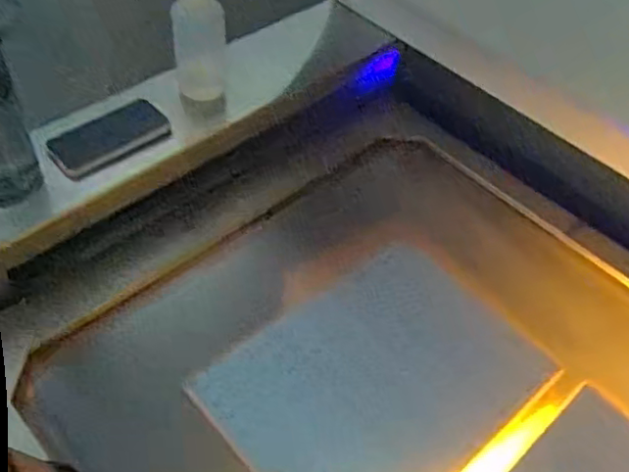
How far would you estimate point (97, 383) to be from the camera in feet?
2.723

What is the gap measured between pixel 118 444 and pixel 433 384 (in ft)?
1.347

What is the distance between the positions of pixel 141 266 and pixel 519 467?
525 mm

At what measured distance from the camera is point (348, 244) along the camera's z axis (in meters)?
0.963

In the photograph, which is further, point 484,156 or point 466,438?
point 484,156

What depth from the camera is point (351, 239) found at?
38.02 inches

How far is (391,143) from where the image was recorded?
101.5 centimetres

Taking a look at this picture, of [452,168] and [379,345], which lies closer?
[379,345]

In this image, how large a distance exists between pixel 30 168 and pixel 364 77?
0.512m

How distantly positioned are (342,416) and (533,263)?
368 mm

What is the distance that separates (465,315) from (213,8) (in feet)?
1.751

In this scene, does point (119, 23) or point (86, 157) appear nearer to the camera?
point (86, 157)

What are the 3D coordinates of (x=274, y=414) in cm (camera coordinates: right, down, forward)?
(-4.7, 21.1, 76.2)

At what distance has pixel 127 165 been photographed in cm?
81.5

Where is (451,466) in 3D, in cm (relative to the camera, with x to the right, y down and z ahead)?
(15.6, 26.3, 73.4)

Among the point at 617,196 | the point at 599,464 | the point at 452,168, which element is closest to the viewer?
the point at 599,464

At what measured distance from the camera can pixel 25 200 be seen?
769mm

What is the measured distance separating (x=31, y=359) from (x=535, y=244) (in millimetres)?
703

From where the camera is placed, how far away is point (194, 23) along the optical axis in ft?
2.871

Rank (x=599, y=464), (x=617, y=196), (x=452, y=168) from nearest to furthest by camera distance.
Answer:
(x=599, y=464) → (x=617, y=196) → (x=452, y=168)

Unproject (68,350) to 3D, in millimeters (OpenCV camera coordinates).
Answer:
(-312, 145, 817)

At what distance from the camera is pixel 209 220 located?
89.2 centimetres

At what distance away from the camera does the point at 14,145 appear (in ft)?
2.437
